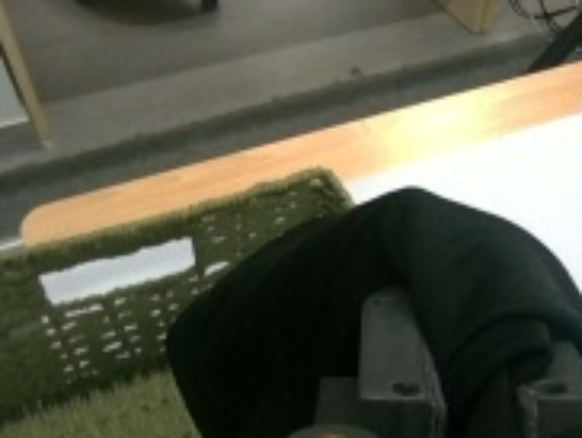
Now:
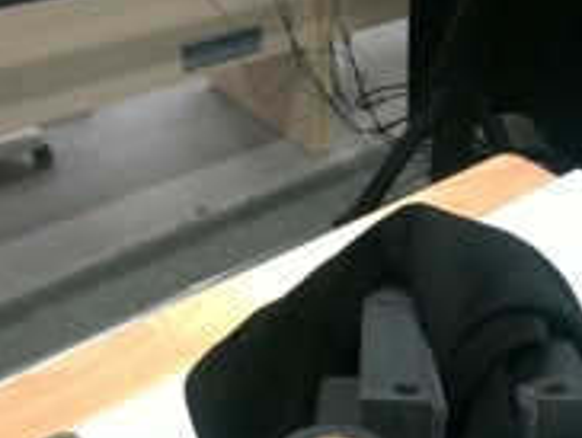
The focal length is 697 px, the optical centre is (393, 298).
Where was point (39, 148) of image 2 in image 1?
out of view
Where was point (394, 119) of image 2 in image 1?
[562, 8]
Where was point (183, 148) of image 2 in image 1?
[344, 8]
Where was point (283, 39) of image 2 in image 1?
out of view
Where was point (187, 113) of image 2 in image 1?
out of view
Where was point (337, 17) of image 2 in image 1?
out of view
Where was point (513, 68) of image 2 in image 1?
out of view
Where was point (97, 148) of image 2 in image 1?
out of view
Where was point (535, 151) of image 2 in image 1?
out of view
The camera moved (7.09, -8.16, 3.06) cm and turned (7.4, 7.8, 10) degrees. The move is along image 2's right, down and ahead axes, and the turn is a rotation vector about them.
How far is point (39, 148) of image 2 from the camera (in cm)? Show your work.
Match in image 1: out of view, so can't triangulate
Estimated depth ≈ 193.6 cm
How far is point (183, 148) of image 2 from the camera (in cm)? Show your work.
Match in image 1: (344, 8)
Lens distortion: small
With the camera's turn undone = (344, 8) rotated by (-7.4, -7.8, -10) degrees = (210, 124)
Disparity in x = 210 − 183 = 27 px
Pixels from centre = 210 − 393 = -183 px
Depth = (focal length × move right − pixels from centre × move ahead) / disparity = (697 × 7.09 − (-183) × 3.06) / 27 = (4941.73 − (-559.98)) / 27 = 5501.71 / 27 = 203.8 cm
